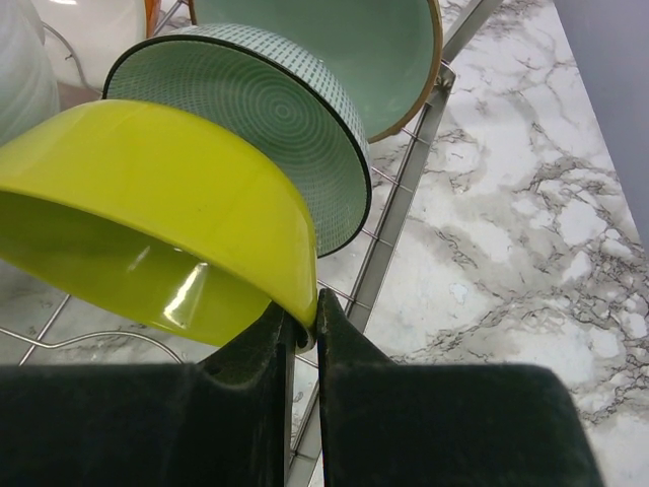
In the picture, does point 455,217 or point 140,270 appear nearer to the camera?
point 140,270

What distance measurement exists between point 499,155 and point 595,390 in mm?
200

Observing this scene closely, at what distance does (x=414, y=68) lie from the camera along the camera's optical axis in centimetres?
19.5

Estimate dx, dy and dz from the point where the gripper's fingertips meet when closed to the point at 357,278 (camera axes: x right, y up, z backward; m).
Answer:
(0.026, -0.002, -0.115)

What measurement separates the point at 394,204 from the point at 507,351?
13.4cm

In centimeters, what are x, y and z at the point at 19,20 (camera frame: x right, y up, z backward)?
(-9.1, 6.7, -11.6)

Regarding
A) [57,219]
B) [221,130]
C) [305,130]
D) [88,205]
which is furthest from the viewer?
[305,130]

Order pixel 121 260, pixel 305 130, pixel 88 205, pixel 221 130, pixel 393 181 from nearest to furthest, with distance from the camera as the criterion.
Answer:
pixel 88 205
pixel 221 130
pixel 121 260
pixel 305 130
pixel 393 181

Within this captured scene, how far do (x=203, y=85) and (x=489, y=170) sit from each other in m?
0.246

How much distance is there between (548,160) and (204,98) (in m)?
0.311

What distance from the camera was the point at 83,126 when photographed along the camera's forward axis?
0.320ft

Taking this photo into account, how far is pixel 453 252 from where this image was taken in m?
0.295

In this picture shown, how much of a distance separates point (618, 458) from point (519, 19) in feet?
1.327

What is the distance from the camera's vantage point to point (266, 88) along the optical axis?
0.585ft

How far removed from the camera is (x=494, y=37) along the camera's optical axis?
15.01 inches

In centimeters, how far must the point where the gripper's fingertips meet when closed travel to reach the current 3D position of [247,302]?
3.5

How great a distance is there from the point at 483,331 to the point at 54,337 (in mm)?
265

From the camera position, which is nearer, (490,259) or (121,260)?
(121,260)

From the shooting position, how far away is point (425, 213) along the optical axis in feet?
0.972

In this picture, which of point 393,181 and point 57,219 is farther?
point 393,181

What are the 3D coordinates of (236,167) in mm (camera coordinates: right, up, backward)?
(-25, 21, -108)

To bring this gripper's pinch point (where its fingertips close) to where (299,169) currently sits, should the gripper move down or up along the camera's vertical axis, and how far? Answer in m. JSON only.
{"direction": "up", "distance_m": 0.057}

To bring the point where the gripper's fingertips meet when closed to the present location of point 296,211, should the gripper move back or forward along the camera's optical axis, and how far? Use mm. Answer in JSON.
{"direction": "back", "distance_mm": 27}

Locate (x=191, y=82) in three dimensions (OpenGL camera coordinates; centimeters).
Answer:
(-5.8, 6.9, -16.6)

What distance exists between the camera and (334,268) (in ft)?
0.855

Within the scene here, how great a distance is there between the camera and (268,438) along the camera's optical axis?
0.078 m

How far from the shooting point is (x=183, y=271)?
174mm
